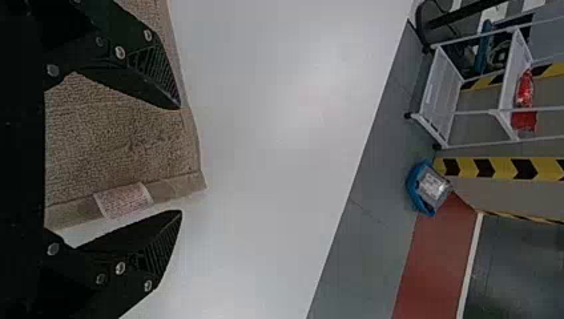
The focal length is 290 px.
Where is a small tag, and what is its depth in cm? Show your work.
Location: (123, 201)
Edge pixels: (119, 188), (128, 213)
Apparent size = sqrt((128 - 119)^2 + (213 - 188)^2) = 27 px
Real size ≈ 1.7 cm
Depth = focal length * real size / apparent size = 290 * 1.7 / 27 = 18.3 cm
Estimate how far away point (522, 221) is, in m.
2.991
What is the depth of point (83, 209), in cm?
17.7
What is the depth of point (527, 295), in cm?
307.1
